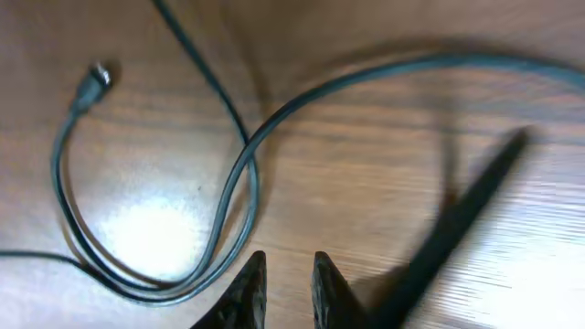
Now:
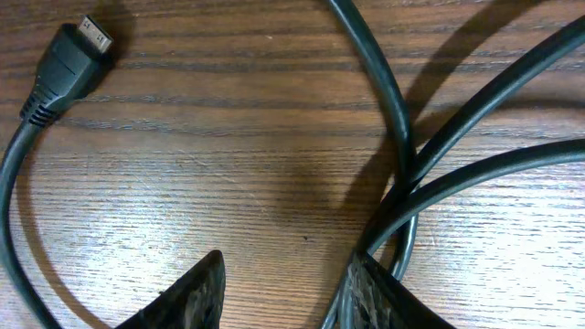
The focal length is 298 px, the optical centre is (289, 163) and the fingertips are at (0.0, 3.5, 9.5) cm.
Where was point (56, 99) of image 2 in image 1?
[84, 103]
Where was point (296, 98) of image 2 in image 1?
[192, 108]
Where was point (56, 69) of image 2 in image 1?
[84, 90]
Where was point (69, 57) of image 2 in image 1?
[90, 84]
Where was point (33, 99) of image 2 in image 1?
[74, 103]
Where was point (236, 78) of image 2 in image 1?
[166, 97]
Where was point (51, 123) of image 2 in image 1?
[82, 115]
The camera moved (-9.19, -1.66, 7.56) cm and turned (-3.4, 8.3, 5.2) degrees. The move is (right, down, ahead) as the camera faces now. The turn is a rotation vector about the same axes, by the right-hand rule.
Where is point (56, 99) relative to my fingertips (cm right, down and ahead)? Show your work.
Match in image 1: (84, 103)
Lens distortion: small
Without the rotation = (84, 103) rotated by (3.4, -8.3, -5.2) degrees = (3, 99)
Shift in x = 3 - 56 = -53 px
Pixels from centre = 3 - 289 = -286 px
Depth = (focal length × move right - pixels from centre × move ahead) / shift = (298 × (-9.19) - (-286) × 7.56) / (-53) = (-2738.62 - (-2162.16)) / (-53) = -576.46 / (-53) = 10.9 cm
Right of the camera ≈ -8.7 cm
Down from the camera ≈ -2.4 cm
From the fingertips = (right, down, depth) - fingertips = (-8.7, -2.4, 10.9) - (0.0, 3.5, 9.5) = (-8.7, -5.9, 1.4) cm
Would closing now pinch that exact spot? no
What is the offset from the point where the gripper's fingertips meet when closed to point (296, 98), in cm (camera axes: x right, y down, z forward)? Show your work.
Match in image 1: (192, 108)
Lens distortion: small
Without the rotation = (192, 108) rotated by (3.4, -8.3, -5.2) degrees = (134, 97)
Shift in x = 134 - 296 = -162 px
Pixels from centre = 134 - 289 = -155 px
Depth = (focal length × move right - pixels from centre × move ahead) / shift = (298 × (-9.19) - (-155) × 7.56) / (-162) = (-2738.62 - (-1171.8)) / (-162) = -1566.82 / (-162) = 9.7 cm
Right of the camera = (x - centre x) × depth / focal length = (296 - 289) × 9.7 / 298 = 0.2 cm
Down from the camera = (y - centre y) × depth / focal length = (98 - 163) × 9.7 / 298 = -2.1 cm
From the fingertips = (right, down, depth) - fingertips = (0.2, -2.1, 9.7) - (0.0, 3.5, 9.5) = (0.2, -5.6, 0.2) cm
Would closing now pinch that exact spot? no
